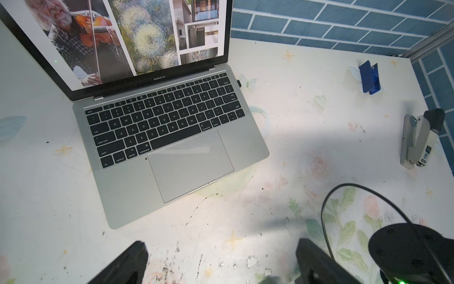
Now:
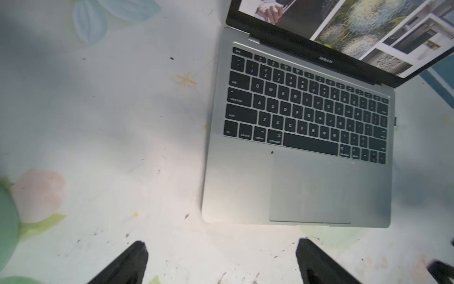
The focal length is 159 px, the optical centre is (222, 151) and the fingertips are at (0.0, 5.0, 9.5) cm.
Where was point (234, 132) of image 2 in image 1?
[111, 162]
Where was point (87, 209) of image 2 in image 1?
[28, 266]
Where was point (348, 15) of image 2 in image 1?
[139, 53]
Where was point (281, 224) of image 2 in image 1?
[177, 199]
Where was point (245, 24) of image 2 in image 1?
[85, 94]
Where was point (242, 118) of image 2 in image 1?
[113, 150]
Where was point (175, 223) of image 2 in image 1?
[97, 242]
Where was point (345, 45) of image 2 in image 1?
[159, 64]
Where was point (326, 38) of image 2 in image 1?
[143, 69]
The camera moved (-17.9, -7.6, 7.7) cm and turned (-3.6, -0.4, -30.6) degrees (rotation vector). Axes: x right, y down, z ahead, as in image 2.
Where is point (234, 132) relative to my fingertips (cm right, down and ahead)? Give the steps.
Match in image 1: (111, 162)
Lens distortion: small
Corrected for the turn = (111, 162) rotated by (3.6, 0.4, 30.6) degrees = (124, 94)
Disparity in x = 124 − 234 = -110 px
Pixels from centre = 124 − 222 = -98 px
Depth = (focal length × move right − pixels from centre × move ahead) / disparity = (159 × (-17.9) − (-98) × 7.7) / (-110) = (-2846.1 − (-754.6)) / (-110) = -2091.5 / (-110) = 19.0 cm
Right of the camera ≈ 1.5 cm
Down from the camera ≈ -2.1 cm
From the fingertips = (right, down, depth) − fingertips = (1.5, -2.1, 19.0) − (0.0, 5.0, 9.5) = (1.5, -7.1, 9.5) cm
If I closed now, would that point be between the fingertips? no
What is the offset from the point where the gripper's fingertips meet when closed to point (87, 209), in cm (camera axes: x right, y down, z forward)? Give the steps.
Match in image 1: (28, 266)
Lens distortion: small
Corrected for the turn = (28, 266) rotated by (3.6, 0.4, 30.6) degrees = (7, 142)
Disparity in x = 7 − 87 = -80 px
Pixels from centre = 7 − 222 = -215 px
Depth = (focal length × move right − pixels from centre × move ahead) / disparity = (159 × (-17.9) − (-215) × 7.7) / (-80) = (-2846.1 − (-1655.5)) / (-80) = -1190.6 / (-80) = 14.9 cm
Right of the camera ≈ -12.7 cm
Down from the camera ≈ 5.0 cm
From the fingertips = (right, down, depth) − fingertips = (-12.7, 5.0, 14.9) − (0.0, 5.0, 9.5) = (-12.7, 0.0, 5.4) cm
If I closed now, would that point be between the fingertips? no
